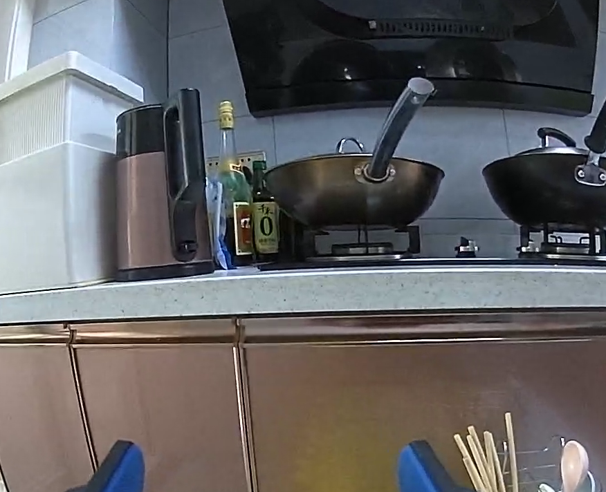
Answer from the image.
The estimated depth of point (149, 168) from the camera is 56.7 centimeters.
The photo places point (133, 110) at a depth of 57.7 centimeters.
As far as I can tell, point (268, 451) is 49.7 centimeters from the camera.
